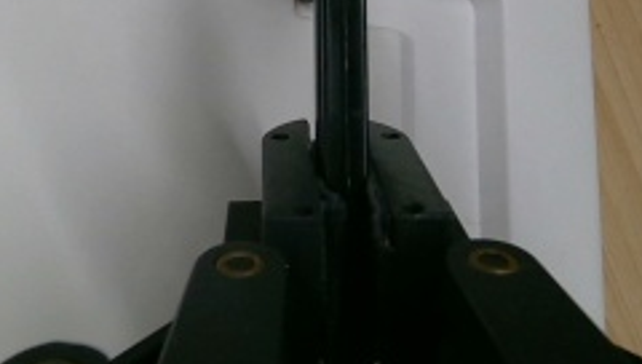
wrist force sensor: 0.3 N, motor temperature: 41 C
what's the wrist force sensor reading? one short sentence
The wrist force sensor reads 0.3 N.
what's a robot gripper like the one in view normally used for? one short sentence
It's used to grasp and hold objects so they can be moved.
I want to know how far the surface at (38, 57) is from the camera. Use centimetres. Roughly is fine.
16 cm
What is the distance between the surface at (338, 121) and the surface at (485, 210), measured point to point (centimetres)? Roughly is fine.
15 cm
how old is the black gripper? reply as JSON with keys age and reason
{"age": null, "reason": "can't tell the gripper's age from a photo"}
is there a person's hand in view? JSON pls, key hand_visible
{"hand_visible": false}
